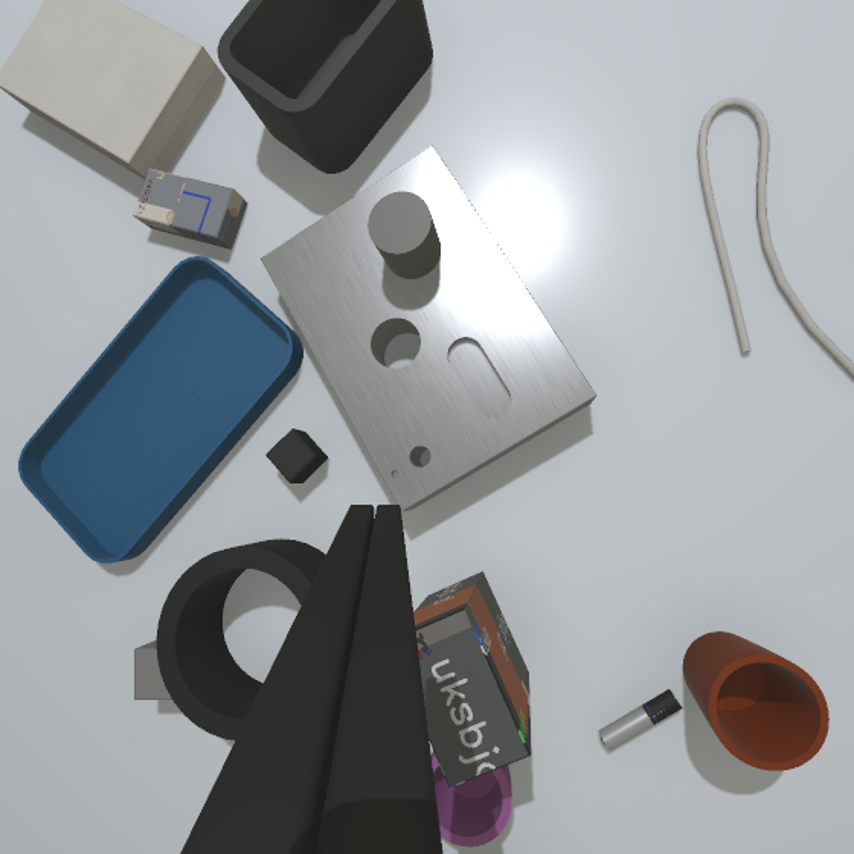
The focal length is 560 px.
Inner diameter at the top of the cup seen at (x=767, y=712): 41 mm
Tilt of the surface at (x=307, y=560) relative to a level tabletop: 90 deg
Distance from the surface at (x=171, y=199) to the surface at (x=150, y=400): 131 mm
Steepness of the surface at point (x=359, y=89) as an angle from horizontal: 90 deg
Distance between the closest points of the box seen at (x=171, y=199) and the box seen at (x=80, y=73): 5 mm
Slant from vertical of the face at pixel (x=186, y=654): 0 deg
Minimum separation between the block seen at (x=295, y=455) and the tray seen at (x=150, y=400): 28 mm
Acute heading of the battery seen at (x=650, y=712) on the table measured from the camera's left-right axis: 33 deg
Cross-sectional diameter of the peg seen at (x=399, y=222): 33 mm
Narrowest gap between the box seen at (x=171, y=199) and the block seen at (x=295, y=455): 133 mm
